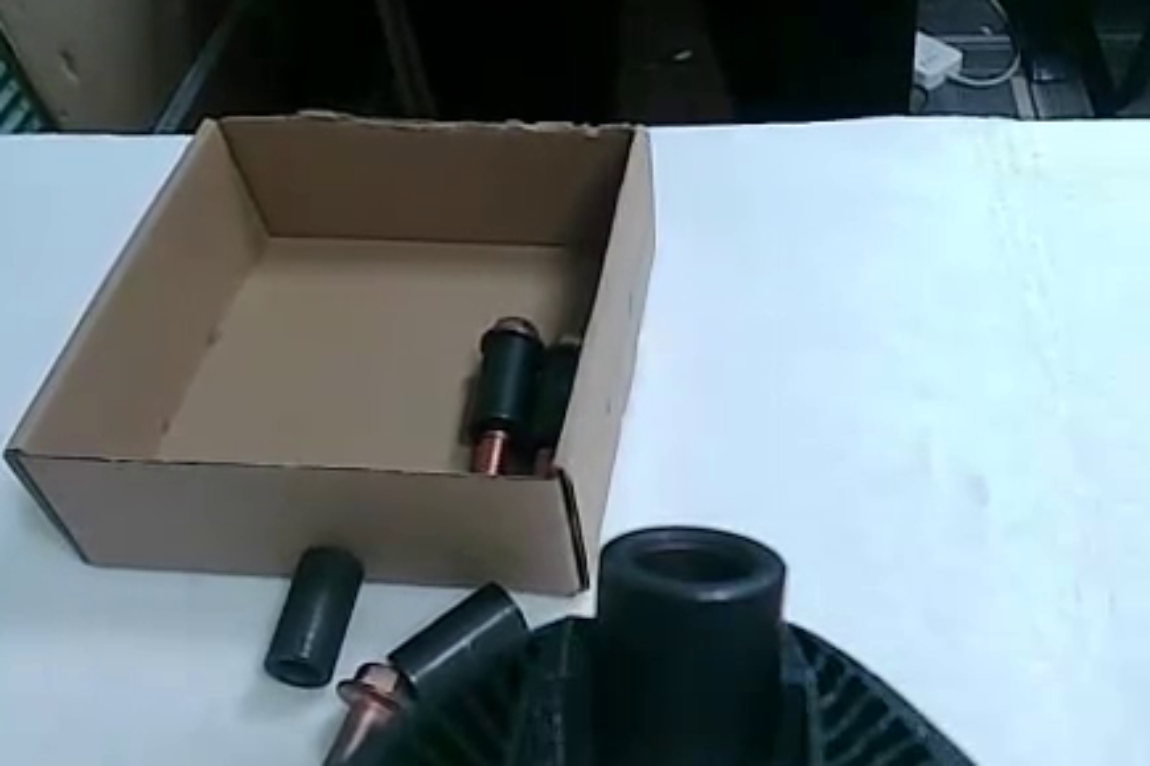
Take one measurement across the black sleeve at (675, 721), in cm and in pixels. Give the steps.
Actual size ~ 2.1 cm
Endpoints: (597, 716), (779, 728)
Apparent size = sqrt((779 - 597)**2 + (728 - 716)**2) = 182 px
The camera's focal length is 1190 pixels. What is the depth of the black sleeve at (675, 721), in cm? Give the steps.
Distance = focal length * actual size / apparent size = 1190 * 2.1 / 182 = 13.7 cm
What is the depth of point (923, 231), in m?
0.42
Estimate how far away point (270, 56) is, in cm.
143.3
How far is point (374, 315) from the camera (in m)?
0.41
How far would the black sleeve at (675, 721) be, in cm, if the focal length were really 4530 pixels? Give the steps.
Distance = focal length * actual size / apparent size = 4530 * 2.1 / 182 = 52.3 cm
